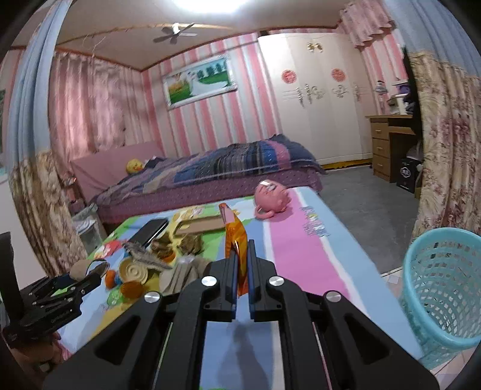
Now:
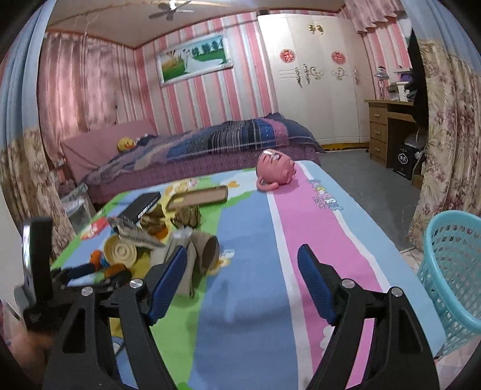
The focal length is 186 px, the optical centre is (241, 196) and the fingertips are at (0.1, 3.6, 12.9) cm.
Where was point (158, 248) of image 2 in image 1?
[166, 270]
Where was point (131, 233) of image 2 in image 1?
[143, 257]
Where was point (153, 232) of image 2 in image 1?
[161, 257]
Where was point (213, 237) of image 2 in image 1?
[210, 263]
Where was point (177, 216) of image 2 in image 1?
[183, 243]
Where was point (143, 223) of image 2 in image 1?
[153, 248]
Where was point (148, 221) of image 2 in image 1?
[158, 247]
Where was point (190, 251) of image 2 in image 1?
[192, 274]
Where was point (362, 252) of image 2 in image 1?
[341, 275]
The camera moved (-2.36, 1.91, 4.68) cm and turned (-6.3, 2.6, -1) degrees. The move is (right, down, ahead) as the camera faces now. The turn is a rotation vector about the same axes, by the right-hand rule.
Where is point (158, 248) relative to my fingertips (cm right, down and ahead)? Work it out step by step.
In image 1: (166, 270)
Lens distortion: too large to triangulate
Depth ≈ 23.9 cm
Right of the camera ≈ -11.9 cm
Down from the camera ≈ 7.5 cm
Offset = (right, down, depth) - fingertips = (-11.9, 7.5, 23.9) - (0.1, 3.6, 12.9) = (-12.0, 3.9, 11.0) cm
Between the fingers? no
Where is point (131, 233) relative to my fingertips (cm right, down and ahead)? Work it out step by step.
In image 1: (143, 257)
Lens distortion: too large to triangulate
Depth ≈ 23.8 cm
Right of the camera ≈ -16.4 cm
Down from the camera ≈ 5.5 cm
Offset = (right, down, depth) - fingertips = (-16.4, 5.5, 23.8) - (0.1, 3.6, 12.9) = (-16.5, 1.9, 10.9) cm
Between the fingers? no
